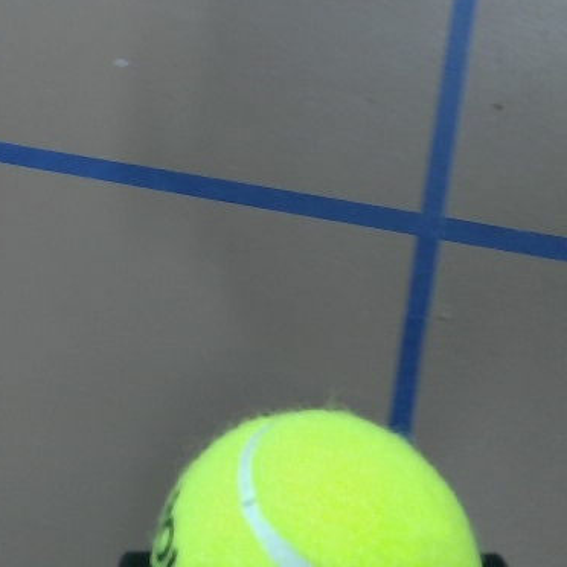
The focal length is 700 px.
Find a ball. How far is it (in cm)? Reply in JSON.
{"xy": [313, 486], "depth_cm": 13.1}
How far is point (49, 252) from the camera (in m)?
0.335
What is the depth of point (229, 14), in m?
0.334
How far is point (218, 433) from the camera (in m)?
0.315
